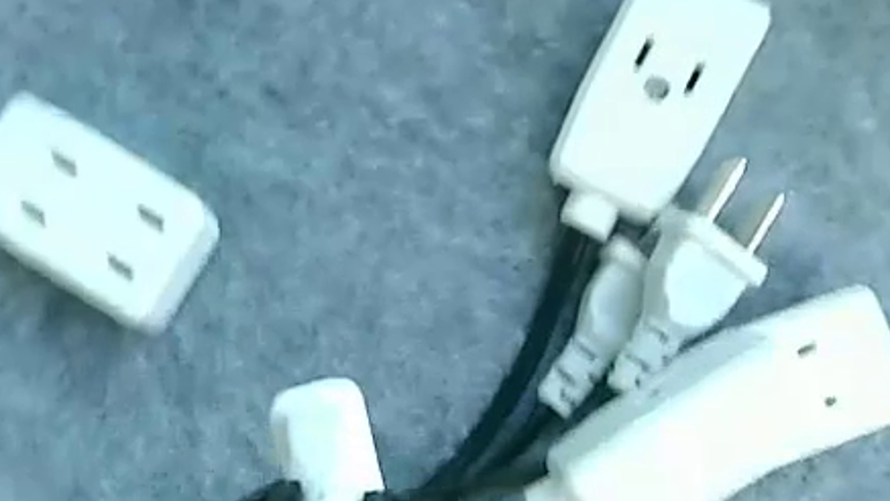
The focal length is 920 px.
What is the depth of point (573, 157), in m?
0.196
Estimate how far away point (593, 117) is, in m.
0.194
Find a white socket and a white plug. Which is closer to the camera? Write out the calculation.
White socket: at (82, 210), depth ~ 18.9 cm
White plug: at (324, 453), depth ~ 13.5 cm
Comparison: 13.5 < 18.9
Answer: white plug
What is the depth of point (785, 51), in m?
0.216
